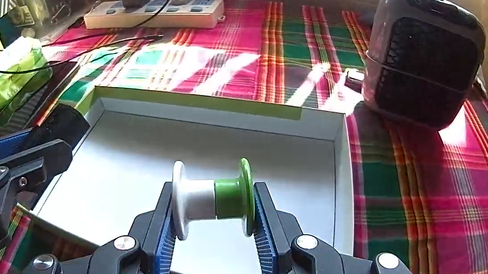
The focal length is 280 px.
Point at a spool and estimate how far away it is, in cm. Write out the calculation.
Location: (225, 197)
Edges: (171, 201), (254, 197)
Apparent size = sqrt((254 - 171)^2 + (201 - 197)^2) = 83 px
True size: about 3.1 cm
Depth = focal length * true size / apparent size = 280 * 3.1 / 83 = 10.5 cm
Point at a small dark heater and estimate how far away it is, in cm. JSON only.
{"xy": [426, 50], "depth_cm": 17.6}
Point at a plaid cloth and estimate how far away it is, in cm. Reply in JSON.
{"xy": [410, 173], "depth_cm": 19.7}
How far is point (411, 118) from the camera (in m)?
0.22
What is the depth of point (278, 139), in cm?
23.6
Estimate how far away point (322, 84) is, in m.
0.29
